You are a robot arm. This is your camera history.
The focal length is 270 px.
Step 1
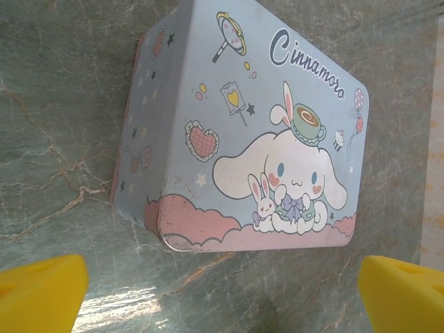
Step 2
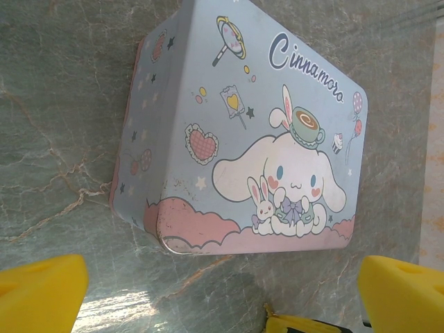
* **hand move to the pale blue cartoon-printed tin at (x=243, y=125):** 0.4 in to the right, 1.2 in up and 2.6 in forward
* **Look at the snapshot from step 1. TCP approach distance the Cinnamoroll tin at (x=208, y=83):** 2.3 in
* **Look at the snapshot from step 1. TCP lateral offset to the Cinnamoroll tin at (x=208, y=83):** 0.3 in to the left
